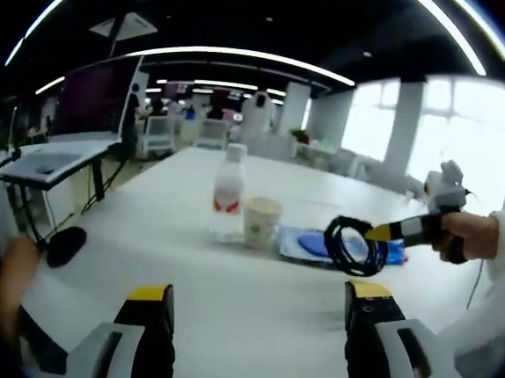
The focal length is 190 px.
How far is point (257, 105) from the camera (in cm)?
249.6
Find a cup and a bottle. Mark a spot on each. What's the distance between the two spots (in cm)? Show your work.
Cup: pixel (262, 211), depth ≈ 33.7 cm
Bottle: pixel (227, 228), depth ≈ 33.6 cm
Difference across the image ≈ 7.2 cm
Depth difference = 33.7 - 33.6 = 0.1 cm
Total distance = √(difference across the image² + depth difference²) = √(7.2² + 0.1²) = 7.2 cm
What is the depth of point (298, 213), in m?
0.530
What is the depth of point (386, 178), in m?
2.613
